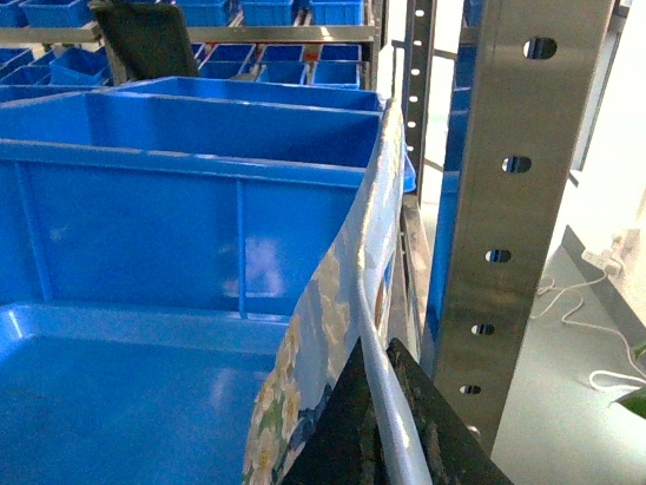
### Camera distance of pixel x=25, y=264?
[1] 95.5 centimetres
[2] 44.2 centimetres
2

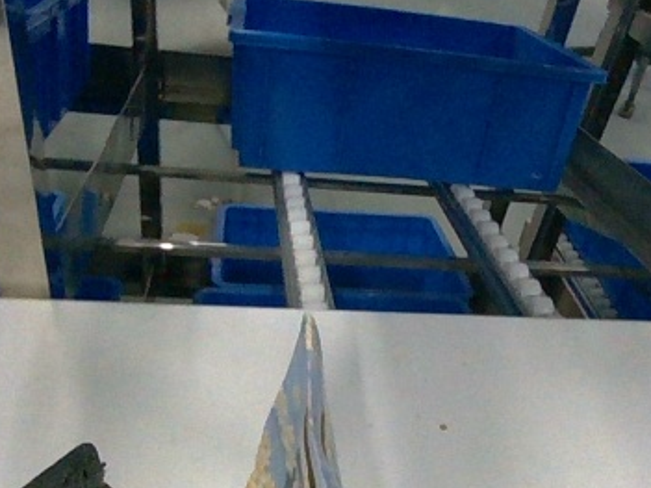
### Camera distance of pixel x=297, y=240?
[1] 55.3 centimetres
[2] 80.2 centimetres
2

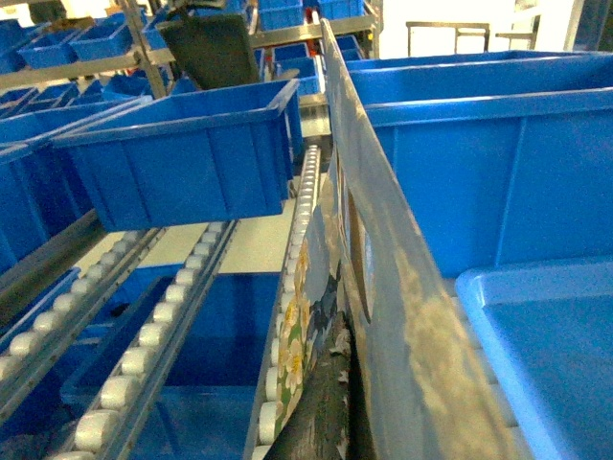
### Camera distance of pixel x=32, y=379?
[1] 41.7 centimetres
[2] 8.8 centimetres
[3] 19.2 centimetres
1

